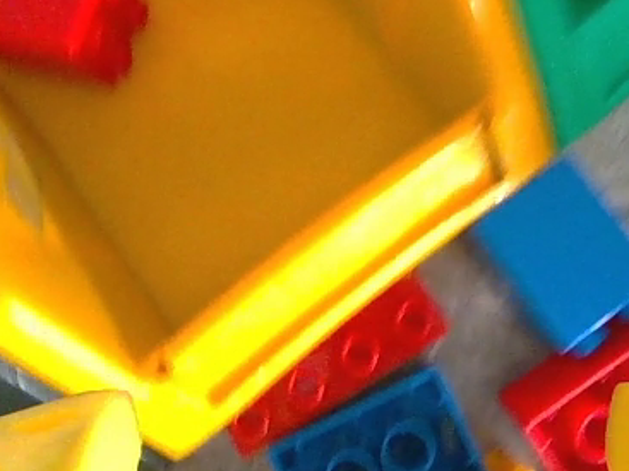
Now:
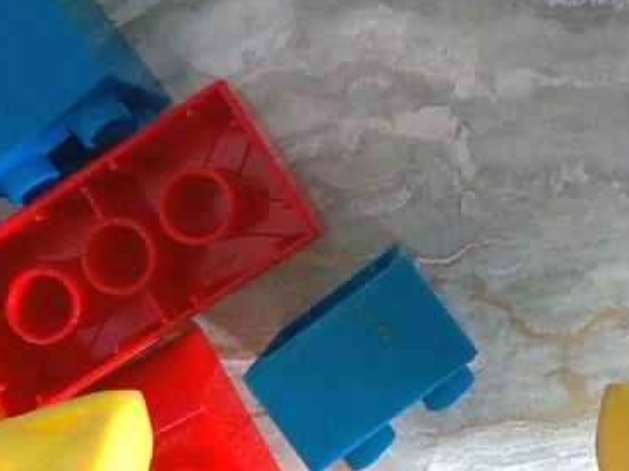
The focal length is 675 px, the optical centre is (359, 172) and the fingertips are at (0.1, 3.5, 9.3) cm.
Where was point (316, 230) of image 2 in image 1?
out of view
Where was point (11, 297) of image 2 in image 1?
[578, 431]
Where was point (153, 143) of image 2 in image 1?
out of view
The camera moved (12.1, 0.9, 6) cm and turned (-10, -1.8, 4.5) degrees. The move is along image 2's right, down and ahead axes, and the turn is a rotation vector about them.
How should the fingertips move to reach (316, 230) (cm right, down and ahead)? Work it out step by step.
Same point in image 1: out of view, so can't triangulate
Depth ≈ 11.2 cm
Right of the camera = (x - centre x) · depth / focal length = (316 - 359) · 11.2 / 675 = -0.7 cm
Down from the camera = (y - centre y) · depth / focal length = (230 - 172) · 11.2 / 675 = 1.0 cm
Offset = (right, down, depth) - fingertips = (-0.7, 1.0, 11.2) - (0.1, 3.5, 9.3) = (-0.8, -2.5, 1.9) cm
Between the fingers? no
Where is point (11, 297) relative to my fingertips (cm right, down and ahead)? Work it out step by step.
Same point in image 1: (578, 431)
Lens distortion: small
Corrected for the turn = (578, 431) rotated by (10, 1.8, -4.5) degrees = (605, 287)
Shift in x = 605 - 11 = 594 px
Pixels from centre = 605 - 359 = 246 px
Depth = (focal length · move right - pixels from centre · move ahead) / shift = (675 · 12.1 - 246 · 6) / 594 = (8167.5 - 1476) / 594 = 6691.5 / 594 = 11.3 cm
Right of the camera = (x - centre x) · depth / focal length = (11 - 359) · 11.3 / 675 = -5.8 cm
Down from the camera = (y - centre y) · depth / focal length = (297 - 172) · 11.3 / 675 = 2.1 cm
Offset = (right, down, depth) - fingertips = (-5.8, 2.1, 11.3) - (0.1, 3.5, 9.3) = (-5.9, -1.4, 2.0) cm
Between the fingers? no
